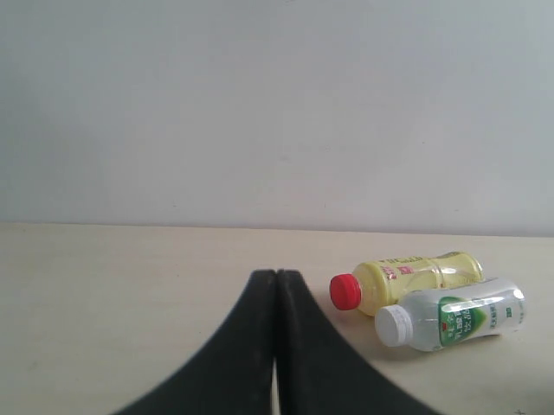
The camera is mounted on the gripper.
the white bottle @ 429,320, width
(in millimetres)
About 56mm, judging by the image.
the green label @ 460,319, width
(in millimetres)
About 42mm, judging by the image.
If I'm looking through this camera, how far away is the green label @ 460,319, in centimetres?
Close to 45cm.
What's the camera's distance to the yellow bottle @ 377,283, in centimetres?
I'd say 49cm.
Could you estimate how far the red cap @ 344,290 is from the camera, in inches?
Roughly 19in from the viewpoint.
